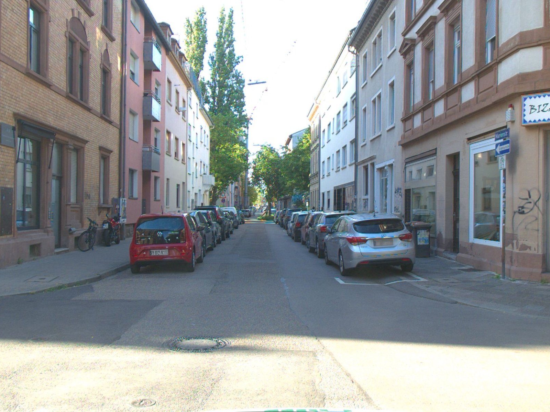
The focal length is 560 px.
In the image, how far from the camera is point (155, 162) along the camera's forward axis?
29942mm

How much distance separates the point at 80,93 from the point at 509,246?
14453 mm

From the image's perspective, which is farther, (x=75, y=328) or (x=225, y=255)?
(x=225, y=255)

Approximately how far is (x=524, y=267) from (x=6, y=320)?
10.2m

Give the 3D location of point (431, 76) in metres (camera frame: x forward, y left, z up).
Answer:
(19.49, -5.53, 4.38)

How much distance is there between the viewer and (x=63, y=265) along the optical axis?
14.3 meters

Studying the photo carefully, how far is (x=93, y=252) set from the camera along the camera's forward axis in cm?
1858

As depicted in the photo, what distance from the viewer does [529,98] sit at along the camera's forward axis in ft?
39.0

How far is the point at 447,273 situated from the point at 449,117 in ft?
17.1

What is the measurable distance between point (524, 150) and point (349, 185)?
23.6 metres

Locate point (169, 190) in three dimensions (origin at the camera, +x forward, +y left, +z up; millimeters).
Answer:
(38047, 7224, 1019)

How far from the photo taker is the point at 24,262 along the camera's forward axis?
14.1 metres

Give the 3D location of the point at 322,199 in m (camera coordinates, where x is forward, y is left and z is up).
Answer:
(51.78, -4.48, 0.60)

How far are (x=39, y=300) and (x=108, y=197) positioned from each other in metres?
13.7

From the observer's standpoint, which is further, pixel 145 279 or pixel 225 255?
pixel 225 255

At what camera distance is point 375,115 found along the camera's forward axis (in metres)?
28.8

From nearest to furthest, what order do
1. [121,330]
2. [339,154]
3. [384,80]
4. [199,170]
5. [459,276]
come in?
[121,330]
[459,276]
[384,80]
[339,154]
[199,170]

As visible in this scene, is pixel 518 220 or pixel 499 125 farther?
pixel 499 125

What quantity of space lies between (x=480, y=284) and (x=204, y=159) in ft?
169

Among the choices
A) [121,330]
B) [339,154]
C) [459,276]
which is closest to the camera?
[121,330]

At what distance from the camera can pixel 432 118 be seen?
60.0 feet

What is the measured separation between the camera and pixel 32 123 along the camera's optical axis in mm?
14774

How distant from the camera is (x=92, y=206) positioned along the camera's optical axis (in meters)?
20.5
